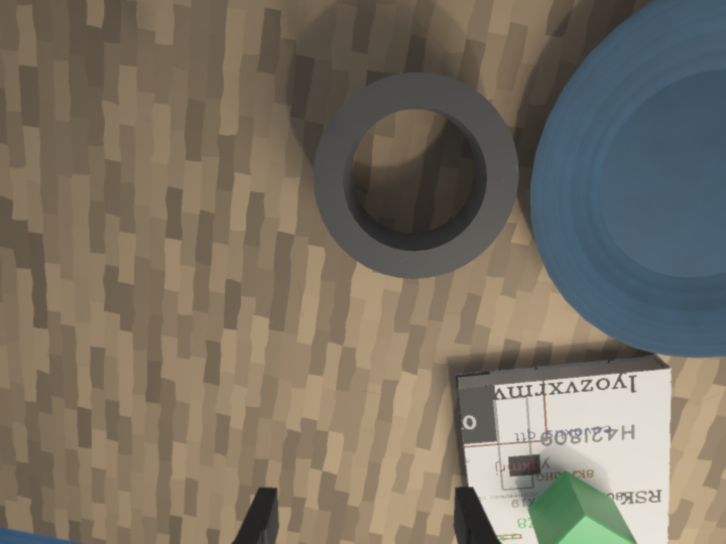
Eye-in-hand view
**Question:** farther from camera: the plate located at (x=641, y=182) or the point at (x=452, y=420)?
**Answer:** the point at (x=452, y=420)

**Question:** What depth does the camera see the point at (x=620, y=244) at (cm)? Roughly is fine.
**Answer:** around 30 centimeters

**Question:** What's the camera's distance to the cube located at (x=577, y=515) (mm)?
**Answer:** around 302 millimeters

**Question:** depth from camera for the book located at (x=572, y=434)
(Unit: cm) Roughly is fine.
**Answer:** around 33 centimeters

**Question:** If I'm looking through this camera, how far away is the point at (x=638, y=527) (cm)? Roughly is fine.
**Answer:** around 34 centimeters

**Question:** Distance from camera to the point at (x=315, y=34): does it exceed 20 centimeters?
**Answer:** yes

